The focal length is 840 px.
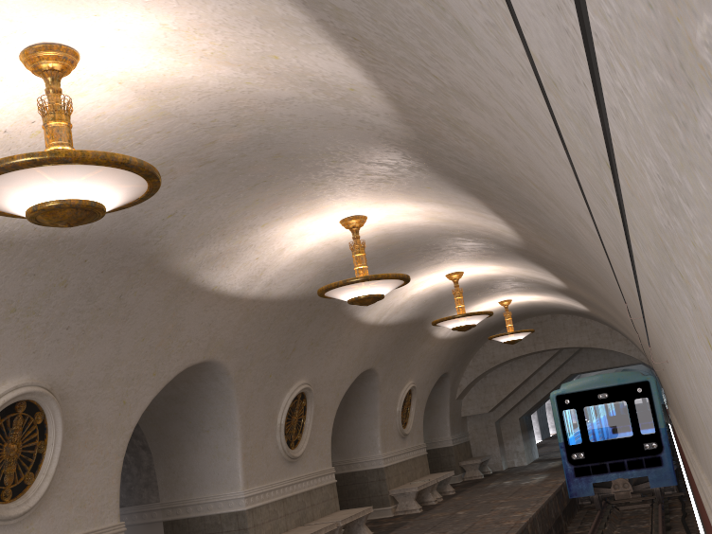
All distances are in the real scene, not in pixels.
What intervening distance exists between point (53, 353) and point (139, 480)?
4817 mm

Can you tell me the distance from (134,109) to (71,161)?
150cm

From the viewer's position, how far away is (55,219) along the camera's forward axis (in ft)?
14.2

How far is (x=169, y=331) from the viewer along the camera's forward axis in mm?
8892

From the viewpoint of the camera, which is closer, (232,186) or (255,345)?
(232,186)

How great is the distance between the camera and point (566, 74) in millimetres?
1117

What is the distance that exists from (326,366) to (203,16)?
973cm

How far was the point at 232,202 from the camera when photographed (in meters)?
7.58

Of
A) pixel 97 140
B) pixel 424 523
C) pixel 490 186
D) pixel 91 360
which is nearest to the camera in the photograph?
pixel 97 140

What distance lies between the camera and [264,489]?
11656mm

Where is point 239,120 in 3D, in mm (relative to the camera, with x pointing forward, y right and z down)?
(5870, -810, -1012)

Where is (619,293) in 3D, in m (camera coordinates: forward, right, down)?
(5.60, 1.77, 0.18)

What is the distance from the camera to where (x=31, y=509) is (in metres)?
7.34

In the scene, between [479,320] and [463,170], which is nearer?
[463,170]

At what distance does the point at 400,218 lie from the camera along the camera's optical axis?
9307 millimetres

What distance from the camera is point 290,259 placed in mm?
9712

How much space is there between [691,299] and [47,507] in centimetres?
759

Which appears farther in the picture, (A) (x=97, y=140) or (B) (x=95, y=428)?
(B) (x=95, y=428)

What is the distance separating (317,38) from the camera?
396 centimetres

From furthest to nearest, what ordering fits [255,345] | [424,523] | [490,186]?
[424,523]
[255,345]
[490,186]

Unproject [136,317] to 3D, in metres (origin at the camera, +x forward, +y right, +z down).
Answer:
(8.23, -2.15, 0.50)

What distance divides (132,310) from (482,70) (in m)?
6.30

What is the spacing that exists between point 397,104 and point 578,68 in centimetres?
378
